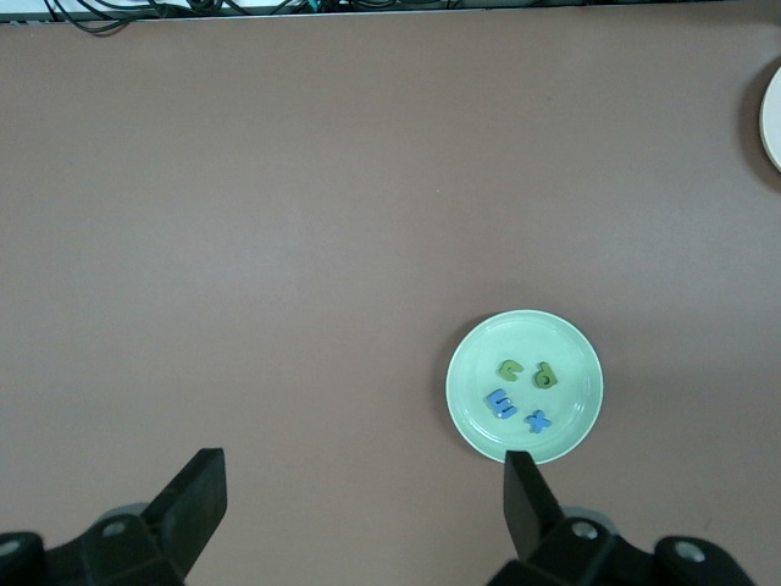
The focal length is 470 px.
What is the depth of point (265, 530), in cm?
63.6
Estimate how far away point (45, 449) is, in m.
0.638
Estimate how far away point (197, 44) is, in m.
0.623
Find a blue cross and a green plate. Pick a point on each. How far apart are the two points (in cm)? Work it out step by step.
Blue cross: pixel (538, 420), depth ~ 61.5 cm
Green plate: pixel (527, 336), depth ~ 61.8 cm
Offset in the image plane ~ 11.0 cm
Depth offset = 61.8 - 61.5 = 0.3 cm
Total distance = sqrt(offset in the image plane**2 + depth offset**2) = sqrt(11.0**2 + 0.3**2) = 11.0 cm
